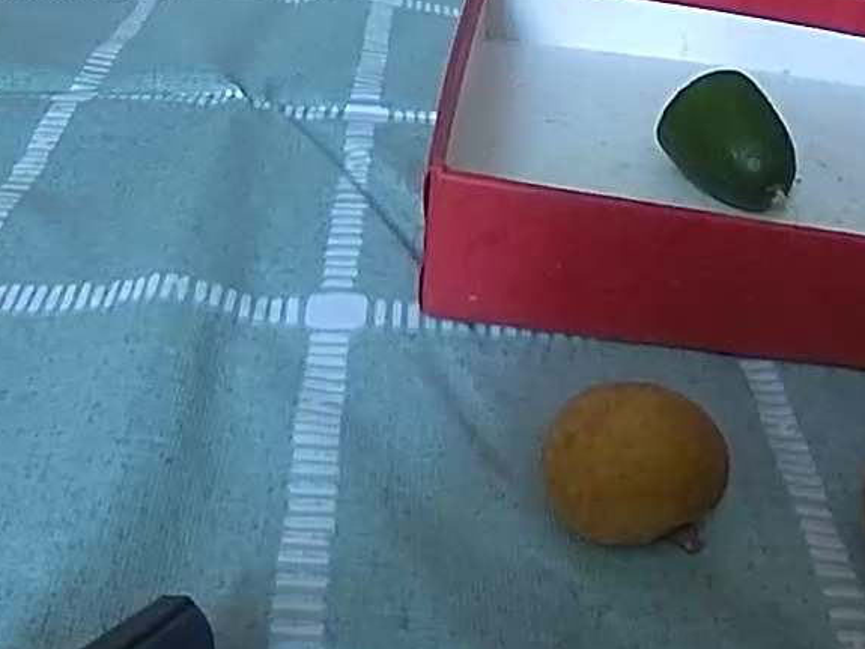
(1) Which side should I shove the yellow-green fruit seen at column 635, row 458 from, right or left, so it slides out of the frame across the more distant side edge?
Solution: right
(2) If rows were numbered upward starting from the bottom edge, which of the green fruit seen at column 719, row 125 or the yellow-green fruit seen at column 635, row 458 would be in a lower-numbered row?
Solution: the yellow-green fruit
